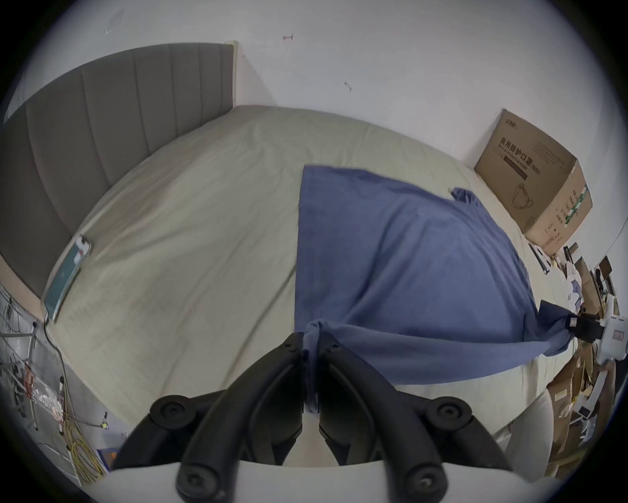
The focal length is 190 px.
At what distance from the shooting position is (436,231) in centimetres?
34.2

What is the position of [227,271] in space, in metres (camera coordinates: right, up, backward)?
(-0.107, -0.025, -0.221)

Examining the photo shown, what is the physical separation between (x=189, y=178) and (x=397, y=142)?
0.782 metres

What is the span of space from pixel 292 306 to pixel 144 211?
1.055ft

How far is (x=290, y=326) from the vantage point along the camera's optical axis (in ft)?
0.638

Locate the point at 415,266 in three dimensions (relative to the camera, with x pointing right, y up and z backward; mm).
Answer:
(161, -23, -275)

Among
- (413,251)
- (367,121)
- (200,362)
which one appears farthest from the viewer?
(367,121)

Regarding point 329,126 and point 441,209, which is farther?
point 329,126

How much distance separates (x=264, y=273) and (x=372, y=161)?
442 millimetres

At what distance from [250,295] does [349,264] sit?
13.3cm

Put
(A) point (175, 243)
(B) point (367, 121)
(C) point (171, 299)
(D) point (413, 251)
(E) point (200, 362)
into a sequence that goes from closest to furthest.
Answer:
(E) point (200, 362) < (C) point (171, 299) < (A) point (175, 243) < (D) point (413, 251) < (B) point (367, 121)

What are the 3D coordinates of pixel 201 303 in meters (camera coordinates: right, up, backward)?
(-0.129, -0.059, -0.190)

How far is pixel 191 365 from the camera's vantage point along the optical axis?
0.146 metres

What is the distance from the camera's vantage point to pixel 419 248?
0.995 feet

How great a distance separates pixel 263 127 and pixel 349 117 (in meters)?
0.528

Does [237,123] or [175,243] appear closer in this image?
[175,243]

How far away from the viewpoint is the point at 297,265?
24.3 cm

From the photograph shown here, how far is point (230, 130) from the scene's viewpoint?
51.6 centimetres

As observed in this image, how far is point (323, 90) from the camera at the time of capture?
743mm

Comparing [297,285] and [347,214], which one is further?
[347,214]

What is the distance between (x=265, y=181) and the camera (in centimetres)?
34.6

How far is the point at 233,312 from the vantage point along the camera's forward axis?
0.192 meters

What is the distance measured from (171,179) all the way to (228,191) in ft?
0.518
